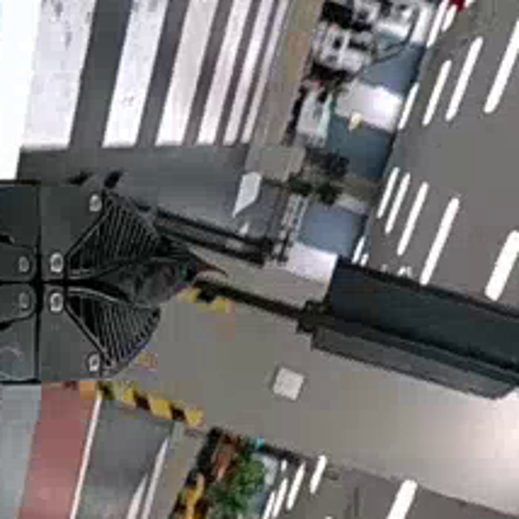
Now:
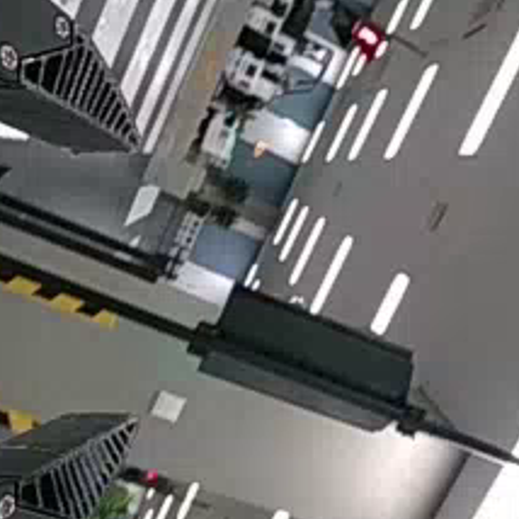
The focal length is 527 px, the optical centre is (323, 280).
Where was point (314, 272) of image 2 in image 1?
[421, 240]
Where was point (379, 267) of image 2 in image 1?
[490, 229]
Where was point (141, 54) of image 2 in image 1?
[229, 45]
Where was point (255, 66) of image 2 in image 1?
[341, 38]
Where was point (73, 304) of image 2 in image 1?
[191, 293]
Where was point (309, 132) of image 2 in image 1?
[403, 97]
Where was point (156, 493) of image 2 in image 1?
[289, 466]
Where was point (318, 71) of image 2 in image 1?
[406, 32]
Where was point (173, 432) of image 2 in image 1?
[295, 408]
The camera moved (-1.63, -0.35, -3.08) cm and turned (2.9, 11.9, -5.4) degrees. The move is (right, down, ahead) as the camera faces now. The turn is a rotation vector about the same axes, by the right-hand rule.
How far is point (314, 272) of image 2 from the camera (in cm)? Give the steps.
Same point in image 1: (421, 240)
Lens distortion: small
Corrected for the turn = (421, 240) rotated by (-2.9, -11.9, 5.4) degrees = (312, 271)
Parallax in x = 312 - 314 = -2 px, too small to triangulate
Depth ≈ 685.9 cm
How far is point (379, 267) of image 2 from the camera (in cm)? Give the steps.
Same point in image 1: (490, 229)
Lens distortion: small
Corrected for the turn = (490, 229) rotated by (-2.9, -11.9, 5.4) degrees = (378, 268)
Parallax in x = 378 - 379 = -1 px, too small to triangulate
Depth ≈ 498.4 cm
